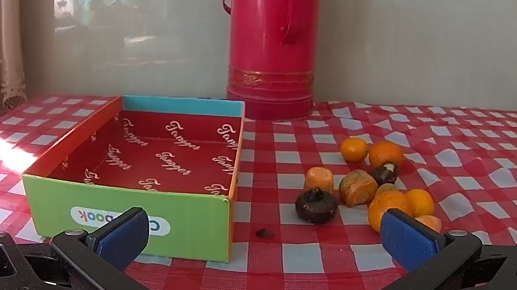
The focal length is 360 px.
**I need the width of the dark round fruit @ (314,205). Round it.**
Roughly 4 cm.

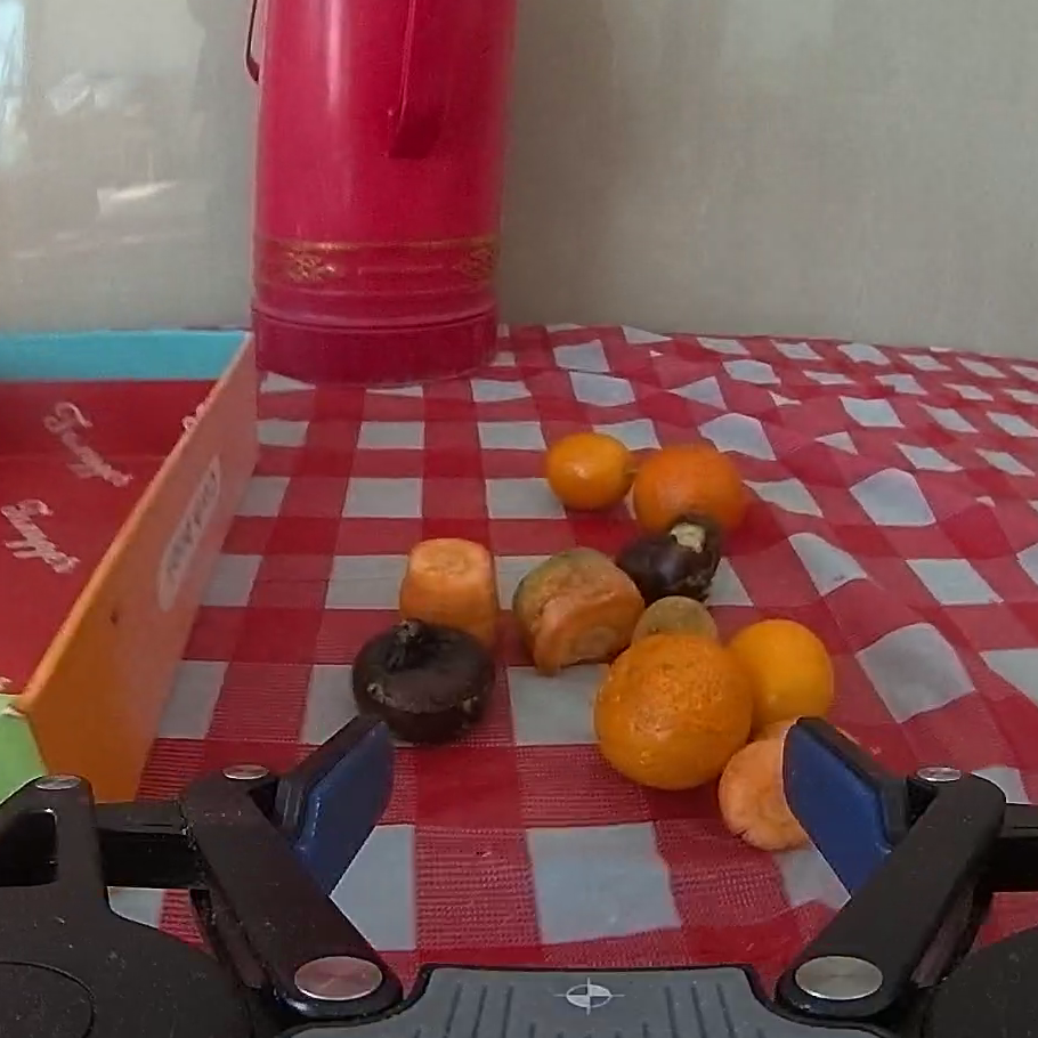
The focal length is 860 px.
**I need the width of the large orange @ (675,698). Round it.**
Roughly 4 cm.

